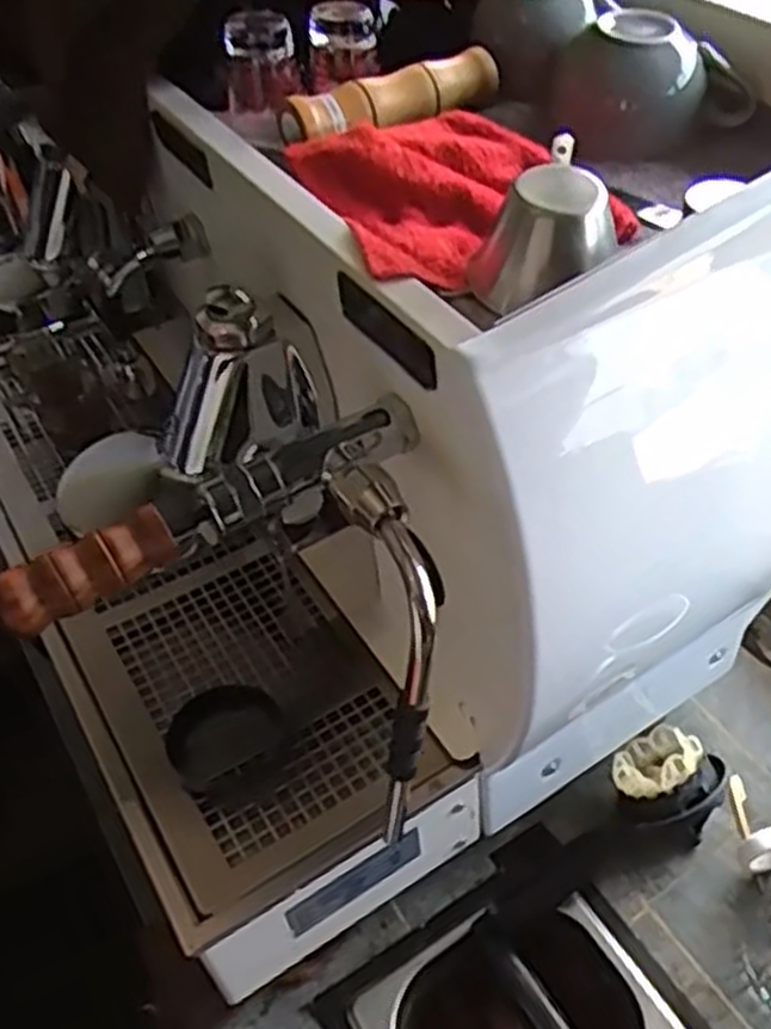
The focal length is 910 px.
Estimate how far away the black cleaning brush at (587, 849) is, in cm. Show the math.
Edges: (481, 940), (726, 783)
True span across the line of sight ≈ 21.2 cm
Span in pixels = √((726 - 481)² + (940 - 783)²) = 291 px
Depth = focal length · true span / span in pixels = 910 · 21.2 / 291 = 66.3 cm
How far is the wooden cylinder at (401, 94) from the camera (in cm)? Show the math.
Edges: (279, 129), (498, 69)
True span across the line of sight ≈ 13.4 cm
Span in pixels = √((498 - 279)² + (129 - 69)²) = 227 px
Depth = focal length · true span / span in pixels = 910 · 13.4 / 227 = 53.7 cm
